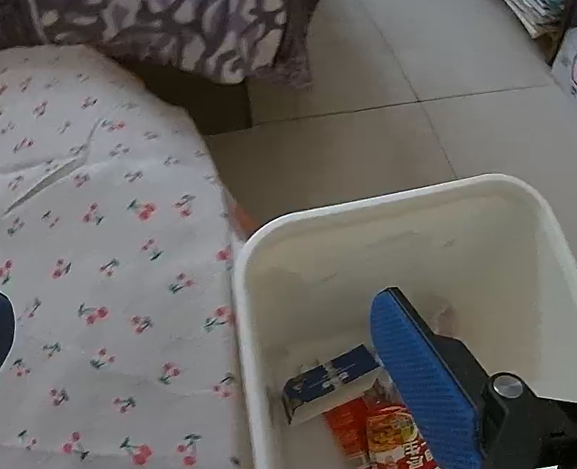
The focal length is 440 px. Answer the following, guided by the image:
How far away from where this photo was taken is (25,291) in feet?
0.812

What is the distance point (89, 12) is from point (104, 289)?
30.8 cm

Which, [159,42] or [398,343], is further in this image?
[159,42]

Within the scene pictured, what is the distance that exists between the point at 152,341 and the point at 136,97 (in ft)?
0.726

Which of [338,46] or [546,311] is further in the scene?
[338,46]

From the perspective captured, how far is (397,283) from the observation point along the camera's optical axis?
0.384 metres

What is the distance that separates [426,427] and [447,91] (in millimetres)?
703

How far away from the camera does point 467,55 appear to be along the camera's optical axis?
73.0 cm

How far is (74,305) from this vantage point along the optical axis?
24.4 centimetres

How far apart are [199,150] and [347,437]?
0.321m

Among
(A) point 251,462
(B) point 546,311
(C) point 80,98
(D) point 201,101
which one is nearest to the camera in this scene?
(A) point 251,462

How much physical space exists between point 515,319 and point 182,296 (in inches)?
10.34

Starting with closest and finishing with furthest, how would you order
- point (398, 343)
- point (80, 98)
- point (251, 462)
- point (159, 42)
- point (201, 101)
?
point (398, 343), point (251, 462), point (80, 98), point (159, 42), point (201, 101)

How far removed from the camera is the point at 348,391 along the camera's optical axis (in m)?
0.435

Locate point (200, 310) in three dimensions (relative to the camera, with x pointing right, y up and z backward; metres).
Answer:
(-0.048, -0.043, -0.243)

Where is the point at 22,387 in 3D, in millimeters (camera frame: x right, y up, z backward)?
(-152, -98, -219)

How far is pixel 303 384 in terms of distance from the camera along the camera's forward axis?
44.4cm

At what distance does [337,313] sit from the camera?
424 millimetres

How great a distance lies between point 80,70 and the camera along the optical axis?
35.4 centimetres

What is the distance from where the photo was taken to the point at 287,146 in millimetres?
634

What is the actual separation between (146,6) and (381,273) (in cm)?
33.7

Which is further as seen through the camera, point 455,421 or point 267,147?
point 267,147

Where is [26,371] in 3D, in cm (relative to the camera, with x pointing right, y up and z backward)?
(-15.1, -8.9, -22.3)
